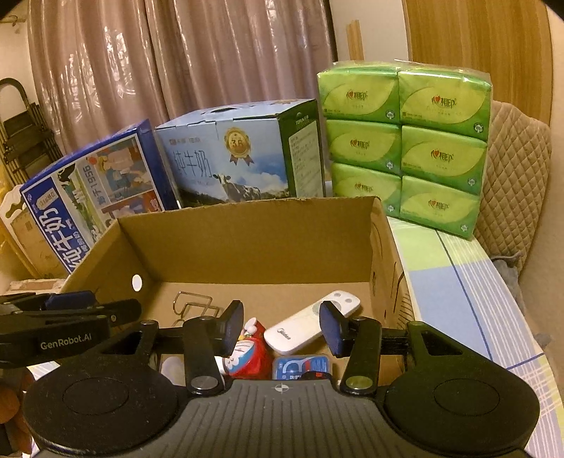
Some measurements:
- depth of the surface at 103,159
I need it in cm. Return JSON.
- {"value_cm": 33.1}
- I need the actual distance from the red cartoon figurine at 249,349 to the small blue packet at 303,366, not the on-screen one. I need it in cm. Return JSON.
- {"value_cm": 5.4}
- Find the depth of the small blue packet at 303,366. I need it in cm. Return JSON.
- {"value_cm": 22.5}
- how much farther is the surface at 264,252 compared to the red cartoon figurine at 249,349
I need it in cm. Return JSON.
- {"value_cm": 7.9}
